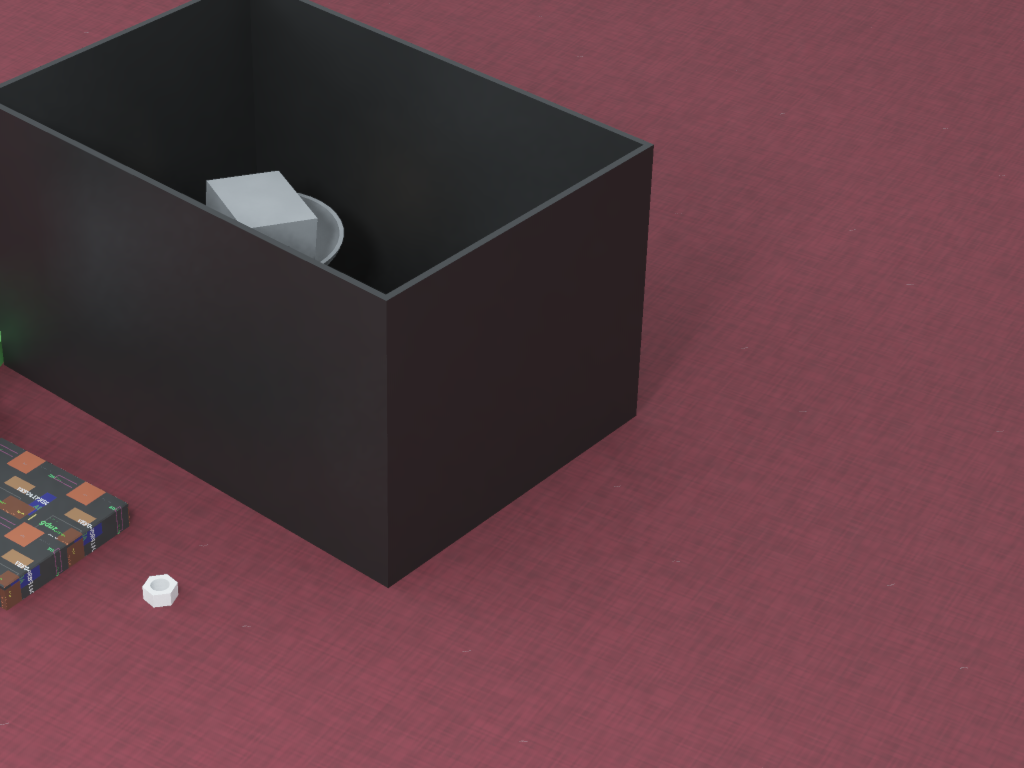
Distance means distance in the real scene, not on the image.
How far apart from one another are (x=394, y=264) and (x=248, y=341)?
296 mm

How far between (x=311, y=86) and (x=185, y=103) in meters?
0.094

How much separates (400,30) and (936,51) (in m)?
0.491

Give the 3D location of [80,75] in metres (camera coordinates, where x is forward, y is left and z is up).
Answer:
(1.697, 0.303, 0.216)

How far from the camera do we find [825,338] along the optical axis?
181.3 centimetres

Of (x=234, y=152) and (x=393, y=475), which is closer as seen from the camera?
(x=393, y=475)

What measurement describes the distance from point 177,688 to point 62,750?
0.083 meters

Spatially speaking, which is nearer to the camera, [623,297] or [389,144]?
[623,297]

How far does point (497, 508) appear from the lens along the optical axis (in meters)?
1.626

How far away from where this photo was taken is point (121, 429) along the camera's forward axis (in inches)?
66.52

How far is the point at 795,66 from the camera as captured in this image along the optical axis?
2.179 m

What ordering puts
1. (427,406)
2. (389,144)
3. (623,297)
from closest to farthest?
1. (427,406)
2. (623,297)
3. (389,144)

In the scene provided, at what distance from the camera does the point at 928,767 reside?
1.434 meters

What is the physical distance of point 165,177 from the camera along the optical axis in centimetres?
180.6

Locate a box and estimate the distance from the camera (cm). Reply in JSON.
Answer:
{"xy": [48, 521], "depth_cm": 157.5}

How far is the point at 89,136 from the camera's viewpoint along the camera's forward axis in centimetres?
172.7

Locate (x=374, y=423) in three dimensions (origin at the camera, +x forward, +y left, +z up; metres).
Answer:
(1.493, 0.085, -0.024)

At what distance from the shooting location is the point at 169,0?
88.95 inches
